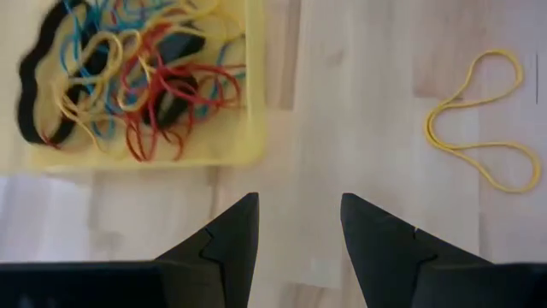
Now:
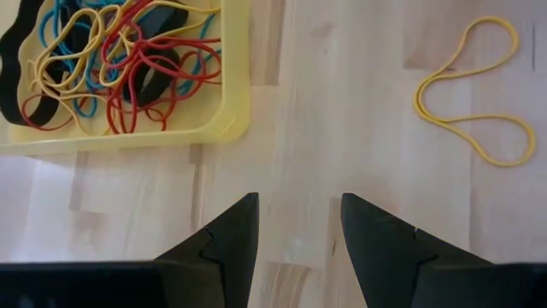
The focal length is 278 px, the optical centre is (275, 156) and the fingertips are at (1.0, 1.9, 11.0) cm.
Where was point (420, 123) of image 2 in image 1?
[430, 150]
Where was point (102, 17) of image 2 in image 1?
[121, 42]
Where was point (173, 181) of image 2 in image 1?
[191, 202]
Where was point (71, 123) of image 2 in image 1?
[88, 143]
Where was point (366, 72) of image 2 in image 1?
[377, 99]
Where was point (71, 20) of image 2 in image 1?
[91, 44]
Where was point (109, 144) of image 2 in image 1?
[127, 164]
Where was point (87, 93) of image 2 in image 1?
[106, 116]
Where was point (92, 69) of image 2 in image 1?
[111, 92]
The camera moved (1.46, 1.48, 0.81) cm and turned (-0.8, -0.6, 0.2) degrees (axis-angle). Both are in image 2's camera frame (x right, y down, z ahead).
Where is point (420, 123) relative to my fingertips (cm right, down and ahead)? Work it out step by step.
In image 1: (430, 150)
Lens distortion: small
Corrected for the turn = (430, 150) rotated by (0.8, 0.6, -0.2) degrees = (434, 146)
Disparity in y = 146 - 123 = 23 px
Pixels from centre = 146 - 156 = -10 px
Depth = (focal length × move down - pixels from centre × move ahead) / disparity = (278 × 1.48 - (-10) × 0.81) / 23 = (411.44 - (-8.1)) / 23 = 419.54 / 23 = 18.2 cm
Right of the camera = (x - centre x) × depth / focal length = (420 - 275) × 18.2 / 278 = 9.5 cm
Down from the camera = (y - centre y) × depth / focal length = (123 - 156) × 18.2 / 278 = -2.2 cm
From the fingertips = (right, down, depth) - fingertips = (9.5, -2.2, 18.2) - (1.0, 1.9, 11.0) = (8.5, -4.1, 7.2) cm
Would the fingertips close on that exact spot? no
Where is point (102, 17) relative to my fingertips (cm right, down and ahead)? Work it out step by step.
In image 1: (121, 42)
Lens distortion: small
Corrected for the turn = (121, 42) rotated by (0.8, 0.6, -0.2) degrees = (123, 39)
Disparity in y = 39 - 17 = 22 px
Pixels from centre = 39 - 156 = -117 px
Depth = (focal length × move down - pixels from centre × move ahead) / disparity = (278 × 1.48 - (-117) × 0.81) / 22 = (411.44 - (-94.77)) / 22 = 506.21 / 22 = 23.0 cm
Right of the camera ≈ -14.5 cm
Down from the camera ≈ -11.7 cm
From the fingertips = (right, down, depth) - fingertips = (-14.5, -11.7, 23.0) - (1.0, 1.9, 11.0) = (-15.5, -13.6, 12.0) cm
Would the fingertips close on that exact spot? no
